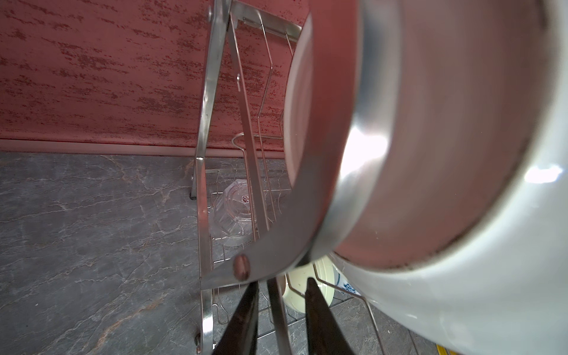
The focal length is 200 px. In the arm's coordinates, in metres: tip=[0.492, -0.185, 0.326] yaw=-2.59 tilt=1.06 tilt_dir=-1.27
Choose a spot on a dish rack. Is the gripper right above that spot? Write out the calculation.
Dish rack: pixel (229, 12)
Going straight down, the gripper lands at: (279, 291)
Gap right in the picture ~ -0.050 m
Gap up in the picture ~ 0.166 m
Picture right, in the arm's axes = (cos(yaw), sin(yaw)) = (cos(-2.59), sin(-2.59)) = (-0.852, -0.524)
Picture up, in the arm's axes = (-sin(yaw), cos(yaw)) = (0.524, -0.852)
Move = gap right * picture right + gap up * picture up = -0.050 * (-0.852, -0.524) + 0.166 * (0.524, -0.852) = (0.130, -0.115) m
Goal = tip + move = (0.492, -0.185) + (0.130, -0.115) = (0.622, -0.300) m
Distance to move = sqrt(0.130**2 + (-0.115)**2) = 0.174 m
Lined up (within 0.02 m)? 0.174 >= 0.02, so no
